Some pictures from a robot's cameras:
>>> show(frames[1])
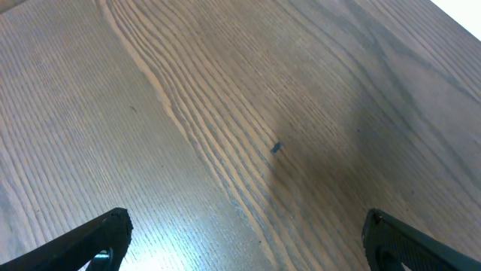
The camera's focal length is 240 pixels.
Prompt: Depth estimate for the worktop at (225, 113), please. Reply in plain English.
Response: 28.2 centimeters or so.

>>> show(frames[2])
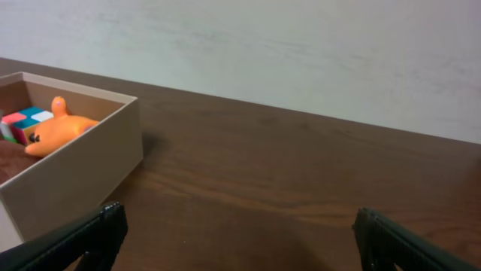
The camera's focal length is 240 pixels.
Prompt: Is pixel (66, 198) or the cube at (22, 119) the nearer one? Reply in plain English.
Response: Closer: pixel (66, 198)

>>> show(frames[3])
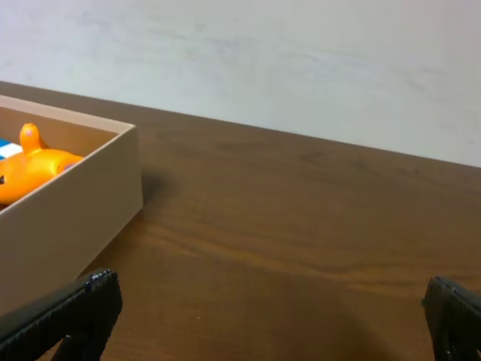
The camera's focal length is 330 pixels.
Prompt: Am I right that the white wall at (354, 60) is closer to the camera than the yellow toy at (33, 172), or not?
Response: no

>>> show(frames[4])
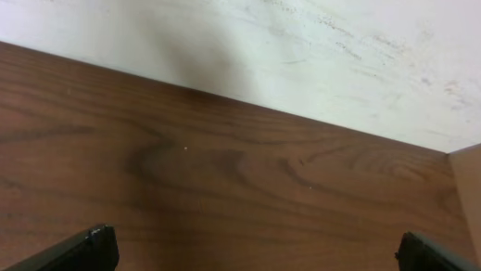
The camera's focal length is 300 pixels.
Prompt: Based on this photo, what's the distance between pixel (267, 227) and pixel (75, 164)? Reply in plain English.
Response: They're about 19.5 centimeters apart.

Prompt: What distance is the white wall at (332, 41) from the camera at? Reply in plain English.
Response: Roughly 27.2 centimeters.

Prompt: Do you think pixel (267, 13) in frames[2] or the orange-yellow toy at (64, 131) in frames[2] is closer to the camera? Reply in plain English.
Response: Pretty sure it's the orange-yellow toy at (64, 131) in frames[2].

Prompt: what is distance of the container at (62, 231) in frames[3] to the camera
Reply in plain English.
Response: 27.2 centimeters.

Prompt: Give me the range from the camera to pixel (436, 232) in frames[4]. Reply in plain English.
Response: 45.2 centimeters, roughly.

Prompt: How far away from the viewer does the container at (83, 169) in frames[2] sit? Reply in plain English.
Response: 25.4 centimeters.

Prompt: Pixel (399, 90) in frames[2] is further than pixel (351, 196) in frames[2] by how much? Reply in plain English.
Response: My estimate is 19.0 centimeters.

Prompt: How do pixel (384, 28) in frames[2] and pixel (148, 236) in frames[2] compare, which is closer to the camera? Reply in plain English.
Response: Pixel (148, 236) in frames[2], I think.

